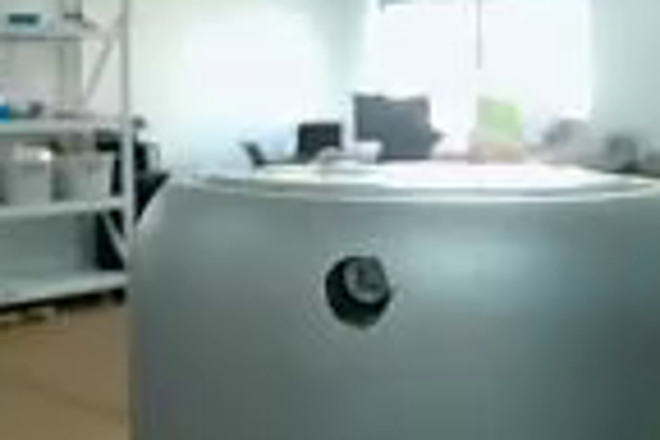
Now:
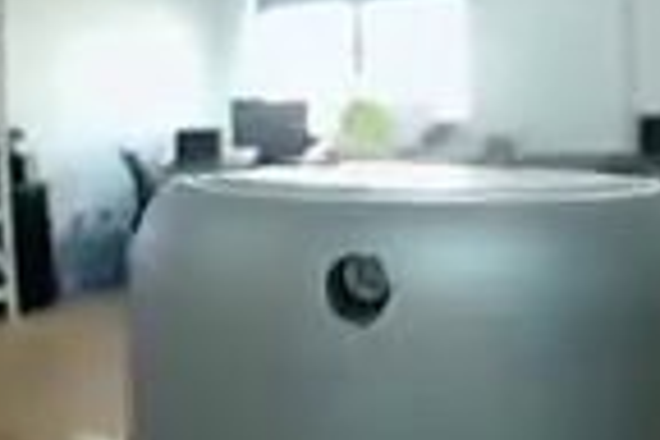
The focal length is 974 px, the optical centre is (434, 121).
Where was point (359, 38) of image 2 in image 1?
[480, 35]
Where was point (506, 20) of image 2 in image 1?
[626, 19]
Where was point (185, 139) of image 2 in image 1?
[307, 132]
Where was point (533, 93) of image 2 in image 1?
[653, 92]
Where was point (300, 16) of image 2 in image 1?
[422, 12]
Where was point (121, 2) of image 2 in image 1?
out of view
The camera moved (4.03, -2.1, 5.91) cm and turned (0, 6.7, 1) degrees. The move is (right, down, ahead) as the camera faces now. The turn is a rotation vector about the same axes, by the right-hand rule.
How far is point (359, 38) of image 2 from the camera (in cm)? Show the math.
Match in image 1: (480, 35)
Lens distortion: small
Corrected for the turn = (480, 35) rotated by (0, -6.7, -1) degrees = (364, 35)
Disparity in x = 364 - 359 = 5 px, too small to triangulate
Depth by eye: about 577.4 cm
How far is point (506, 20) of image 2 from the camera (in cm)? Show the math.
Match in image 1: (626, 19)
Lens distortion: small
Corrected for the turn = (626, 19) rotated by (0, -6.7, -1) degrees = (508, 18)
Disparity in x = 508 - 506 = 2 px, too small to triangulate
Depth by eye: about 549.3 cm
